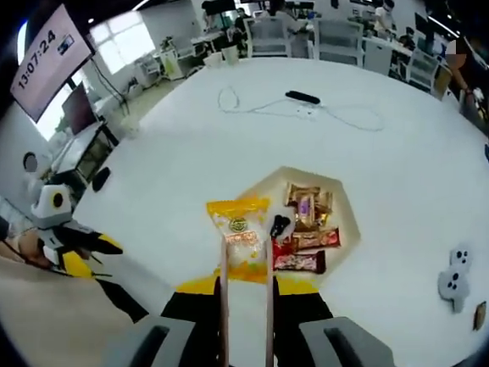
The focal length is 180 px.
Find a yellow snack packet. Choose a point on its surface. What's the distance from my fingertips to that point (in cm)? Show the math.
Where the fingertips would meet: at (261, 266), depth ≈ 12.8 cm
Yellow snack packet: at (239, 219), depth ≈ 14.5 cm
Forward = object depth − fingertip depth = 14.5 − 12.8 = 1.7 cm
Right of the fingertips ≈ -1.7 cm
Down from the fingertips ≈ -3.4 cm
Total distance = √(forward² + right² + down²) = √(1.7² + (-1.7)² + (-3.4)²) = 4.2 cm
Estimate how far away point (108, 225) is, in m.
0.387
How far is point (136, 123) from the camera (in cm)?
57.3
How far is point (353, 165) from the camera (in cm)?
33.7
